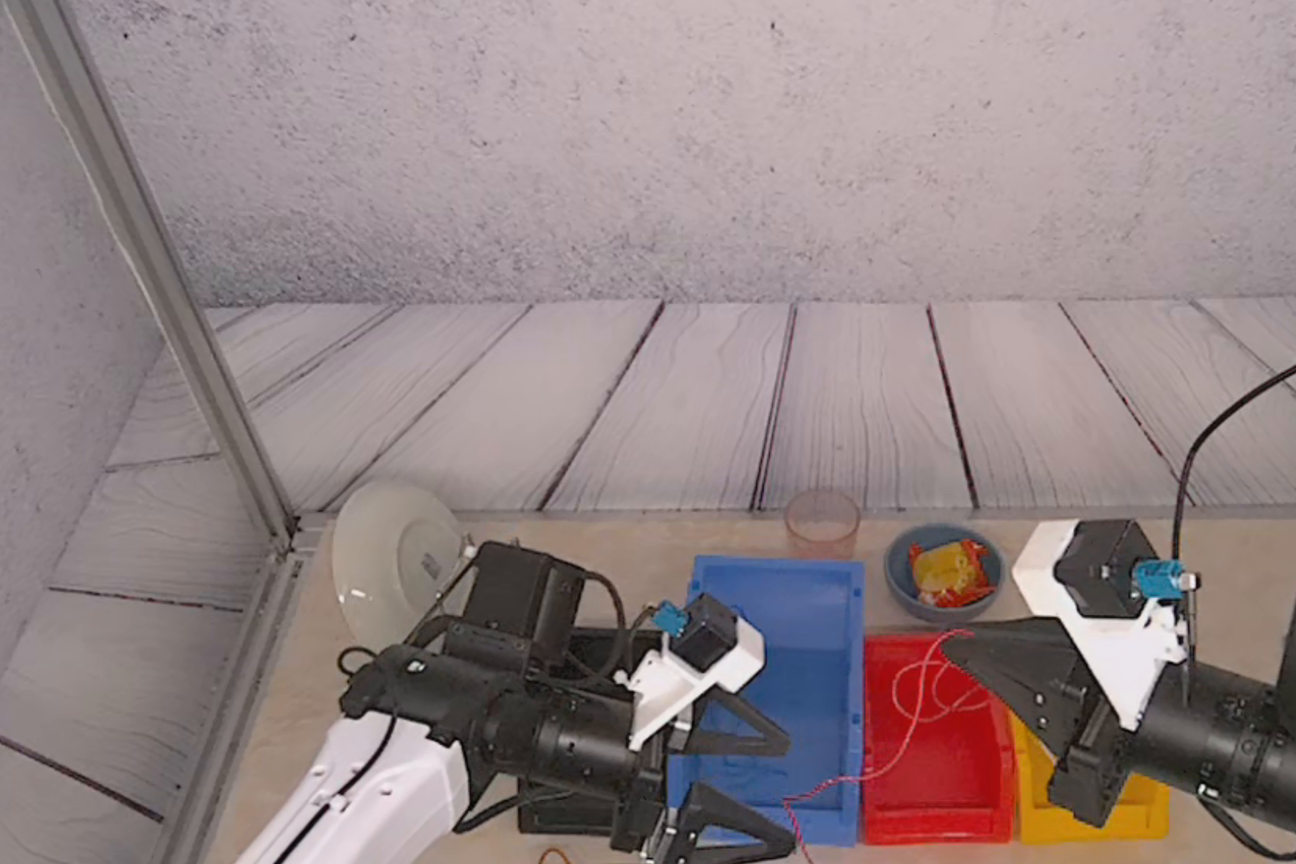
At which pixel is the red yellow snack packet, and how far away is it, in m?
(958, 570), 1.136 m
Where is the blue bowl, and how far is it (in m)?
(958, 572), 1.136 m
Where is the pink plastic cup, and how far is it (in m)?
(817, 526), 1.147 m
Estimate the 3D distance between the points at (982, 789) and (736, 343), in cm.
46.8
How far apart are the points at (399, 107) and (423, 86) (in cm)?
2.6
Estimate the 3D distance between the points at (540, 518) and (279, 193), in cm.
40.7
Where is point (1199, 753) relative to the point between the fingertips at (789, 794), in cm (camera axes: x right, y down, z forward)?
16.9, -5.2, -21.7
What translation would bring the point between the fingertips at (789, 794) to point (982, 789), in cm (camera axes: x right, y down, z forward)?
16.8, 4.4, 29.5
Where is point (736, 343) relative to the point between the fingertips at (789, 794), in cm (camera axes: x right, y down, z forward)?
-4.5, -35.9, 39.9
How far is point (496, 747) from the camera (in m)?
0.592
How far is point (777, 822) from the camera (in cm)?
67.8
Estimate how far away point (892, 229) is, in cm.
102.5
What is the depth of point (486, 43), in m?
0.909
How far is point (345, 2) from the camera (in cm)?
88.2
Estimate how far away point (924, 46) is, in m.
0.909
